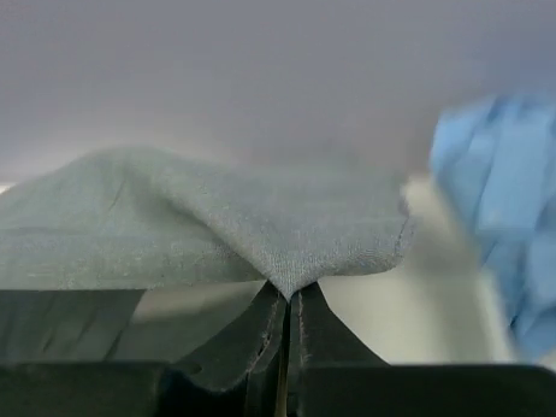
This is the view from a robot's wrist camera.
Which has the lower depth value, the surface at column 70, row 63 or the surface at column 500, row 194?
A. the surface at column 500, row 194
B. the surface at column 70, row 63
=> A.
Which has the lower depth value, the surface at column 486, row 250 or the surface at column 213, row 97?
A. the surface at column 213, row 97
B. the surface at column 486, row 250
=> B.
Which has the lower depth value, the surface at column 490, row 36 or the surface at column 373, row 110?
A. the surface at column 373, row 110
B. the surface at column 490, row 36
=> B.
